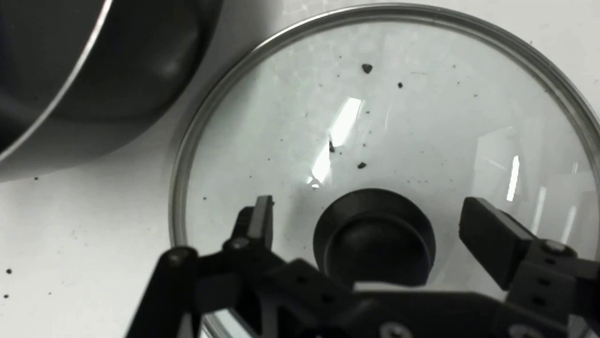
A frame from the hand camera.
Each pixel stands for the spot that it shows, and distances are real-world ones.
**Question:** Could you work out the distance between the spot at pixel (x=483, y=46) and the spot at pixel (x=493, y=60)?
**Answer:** approximately 9 millimeters

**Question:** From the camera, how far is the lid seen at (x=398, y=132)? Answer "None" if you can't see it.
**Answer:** approximately 201 millimeters

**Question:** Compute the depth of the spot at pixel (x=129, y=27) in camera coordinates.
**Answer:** approximately 118 millimeters

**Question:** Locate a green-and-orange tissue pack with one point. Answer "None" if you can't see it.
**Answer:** None

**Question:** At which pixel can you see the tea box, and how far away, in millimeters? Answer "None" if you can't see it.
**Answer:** None

